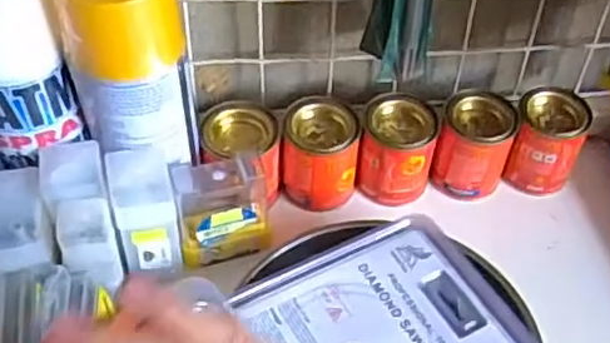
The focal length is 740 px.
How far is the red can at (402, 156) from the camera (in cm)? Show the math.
Endpoints: (396, 93), (396, 206)
True size: about 8.4 cm
Size in the image = 206 - 93 = 113 px
Distance = focal length * true size / size in the image = 740 * 8.4 / 113 = 55.0 cm
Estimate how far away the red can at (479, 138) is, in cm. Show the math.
Endpoints: (486, 91), (462, 199)
True size: about 8.3 cm
Size in the image = sqrt((486 - 462)^2 + (199 - 91)^2) = 111 px
Distance = focal length * true size / size in the image = 740 * 8.3 / 111 = 55.3 cm
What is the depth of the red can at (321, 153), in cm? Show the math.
Endpoints: (320, 95), (320, 211)
True size: about 8.4 cm
Size in the image = 211 - 95 = 116 px
Distance = focal length * true size / size in the image = 740 * 8.4 / 116 = 53.6 cm
